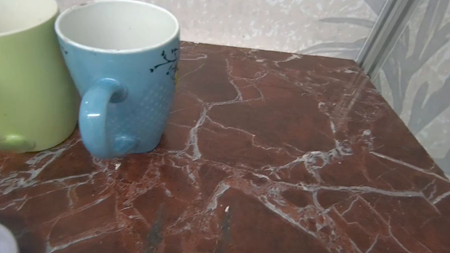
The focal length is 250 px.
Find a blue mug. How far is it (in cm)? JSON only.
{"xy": [122, 81], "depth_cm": 16.4}
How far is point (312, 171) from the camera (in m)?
0.253
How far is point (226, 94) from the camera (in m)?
0.318
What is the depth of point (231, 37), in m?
0.442
